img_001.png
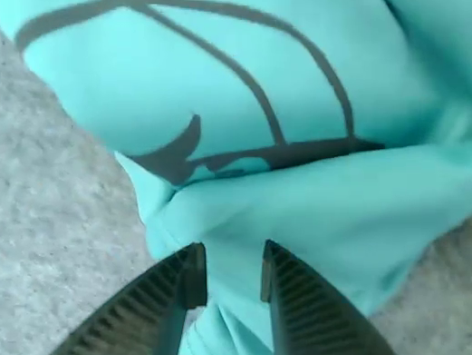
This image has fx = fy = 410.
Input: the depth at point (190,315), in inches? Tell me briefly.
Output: About 6.9 inches.
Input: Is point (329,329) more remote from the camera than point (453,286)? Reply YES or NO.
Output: NO
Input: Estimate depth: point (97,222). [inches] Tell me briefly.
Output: Approximately 6.9 inches.
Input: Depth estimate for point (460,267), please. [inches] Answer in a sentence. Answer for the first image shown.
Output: That's 6.5 inches.
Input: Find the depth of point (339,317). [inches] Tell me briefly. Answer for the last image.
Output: Somewhere near 3.8 inches.
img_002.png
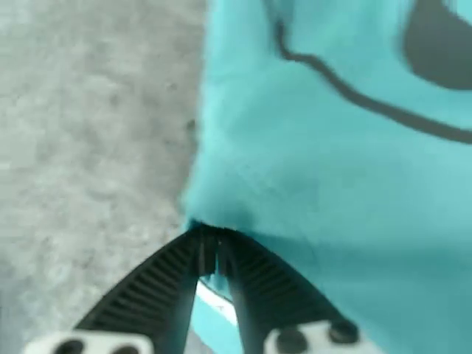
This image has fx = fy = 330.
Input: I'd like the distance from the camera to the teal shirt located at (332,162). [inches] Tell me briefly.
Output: Maybe 4.6 inches.
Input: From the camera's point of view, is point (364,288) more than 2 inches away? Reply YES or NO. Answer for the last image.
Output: YES
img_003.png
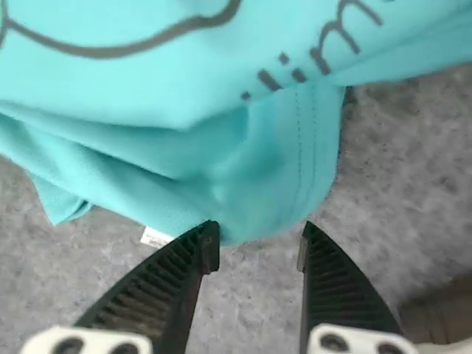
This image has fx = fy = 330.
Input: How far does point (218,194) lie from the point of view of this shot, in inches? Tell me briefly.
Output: Estimated at 5.4 inches.
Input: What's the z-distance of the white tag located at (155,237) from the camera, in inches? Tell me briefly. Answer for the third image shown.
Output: Approximately 6.3 inches.
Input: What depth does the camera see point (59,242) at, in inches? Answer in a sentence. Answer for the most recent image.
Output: It's roughly 6.4 inches from the lens.
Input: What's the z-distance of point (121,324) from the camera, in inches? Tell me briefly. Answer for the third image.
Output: Close to 3.2 inches.
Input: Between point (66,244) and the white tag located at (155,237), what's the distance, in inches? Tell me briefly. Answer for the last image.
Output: 1.8 inches
